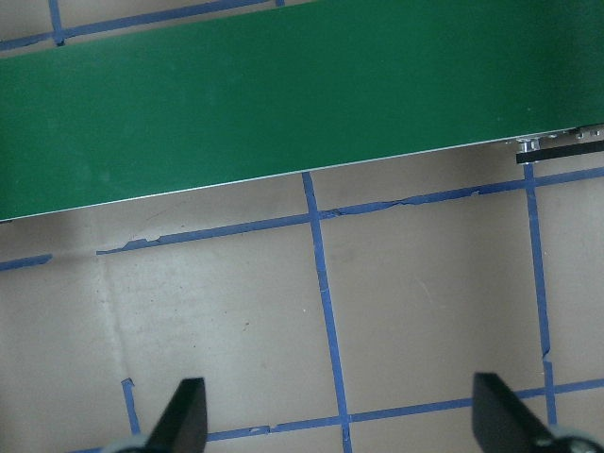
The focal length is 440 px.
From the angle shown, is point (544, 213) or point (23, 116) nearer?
point (23, 116)

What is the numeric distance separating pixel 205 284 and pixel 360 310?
7.16 inches

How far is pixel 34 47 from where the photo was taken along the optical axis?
0.48 meters

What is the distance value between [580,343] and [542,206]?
0.553 ft

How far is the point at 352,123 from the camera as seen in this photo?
40.9 centimetres

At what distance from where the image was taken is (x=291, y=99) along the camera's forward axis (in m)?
0.41

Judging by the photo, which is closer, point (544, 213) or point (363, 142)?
point (363, 142)

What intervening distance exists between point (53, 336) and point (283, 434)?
0.30 m

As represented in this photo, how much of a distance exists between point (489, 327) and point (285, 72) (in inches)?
14.20

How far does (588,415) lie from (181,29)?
0.61 metres

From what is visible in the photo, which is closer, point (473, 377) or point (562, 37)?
point (562, 37)

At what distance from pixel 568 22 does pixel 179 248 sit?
451 mm

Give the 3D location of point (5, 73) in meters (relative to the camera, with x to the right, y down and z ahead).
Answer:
(-0.284, -0.144, 0.409)

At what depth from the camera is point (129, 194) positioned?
0.42m

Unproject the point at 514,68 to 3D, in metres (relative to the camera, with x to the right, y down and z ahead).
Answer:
(0.193, -0.146, 0.402)

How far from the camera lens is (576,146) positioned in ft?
1.46

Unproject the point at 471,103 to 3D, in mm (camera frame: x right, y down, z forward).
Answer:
(154, -114, 406)

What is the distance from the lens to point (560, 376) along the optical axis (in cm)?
50.7

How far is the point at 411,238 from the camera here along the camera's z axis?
19.37 inches

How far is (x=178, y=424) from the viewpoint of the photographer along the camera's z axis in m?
0.12

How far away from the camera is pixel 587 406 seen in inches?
20.11
